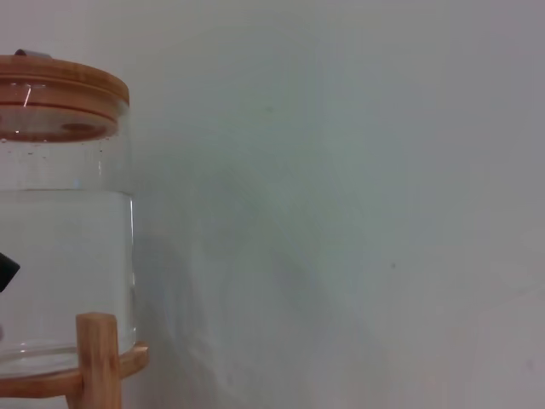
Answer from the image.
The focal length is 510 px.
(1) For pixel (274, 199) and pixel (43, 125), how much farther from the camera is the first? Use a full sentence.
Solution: From the viewpoint, pixel (274, 199) is farther than pixel (43, 125) by approximately 111 mm.
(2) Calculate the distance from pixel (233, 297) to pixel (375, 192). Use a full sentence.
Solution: The segment joining pixel (233, 297) and pixel (375, 192) has a length of 172 mm.
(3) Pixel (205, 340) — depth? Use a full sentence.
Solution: Pixel (205, 340) has a depth from the camera of 515 mm.
